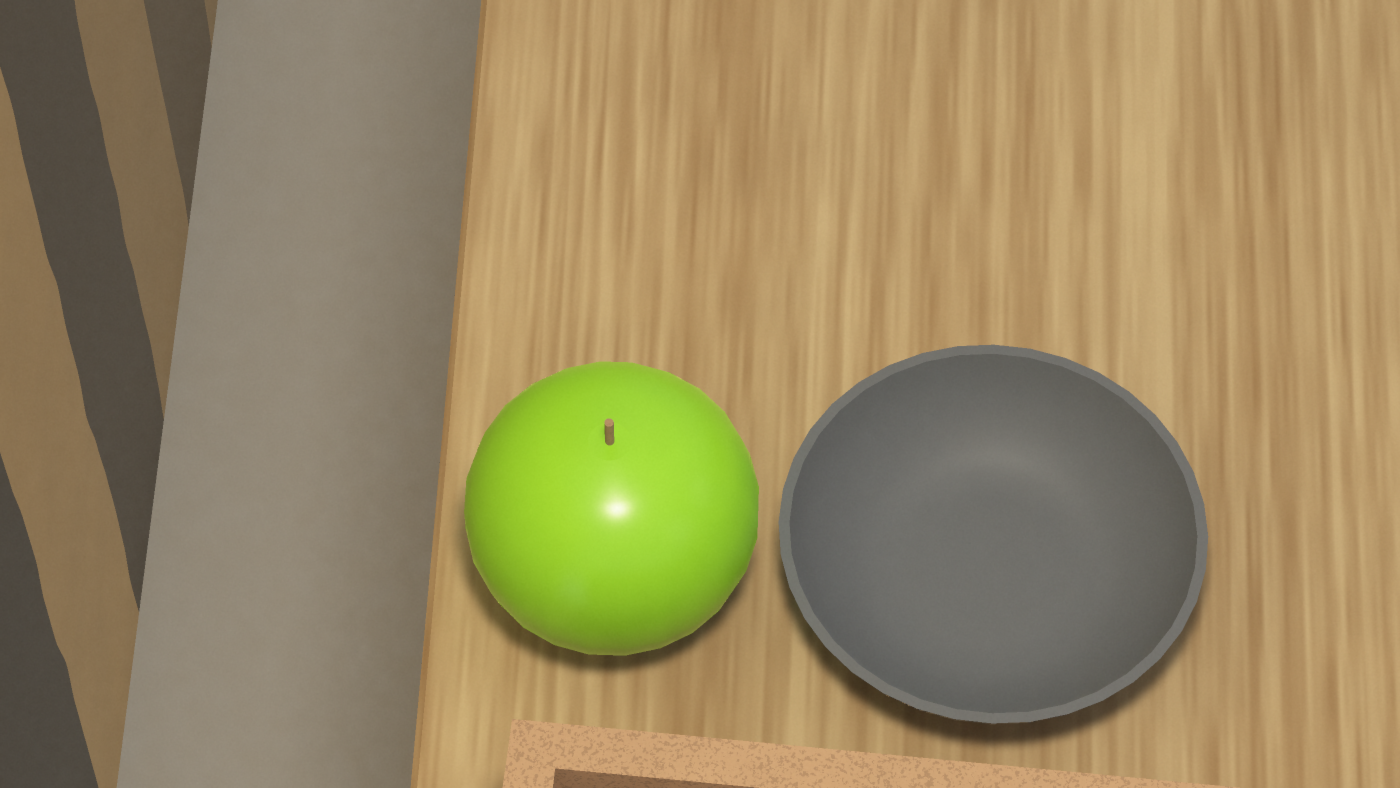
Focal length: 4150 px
Question: what's the real distance pixel (x=37, y=28) to the bowl near (x=993, y=534)
Measure in millimeters.
Answer: 594 mm.

Question: Camera-to-bowl near (x=993, y=534) range (millimeters)?
Answer: 1170 mm.

Question: Please tell me the depth of pixel (x=1085, y=542) as seen from the camera. Measure in millimeters.
Answer: 1169 mm.

Question: Distance from pixel (x=903, y=569) to pixel (x=402, y=739) (millimeters)?
Answer: 774 mm.

Question: What distance separates pixel (x=516, y=591) from the camera (millimeters)?
Answer: 1114 mm.

Question: Distance of pixel (x=267, y=240) from the lens (millimeters)?
Answer: 2041 mm.

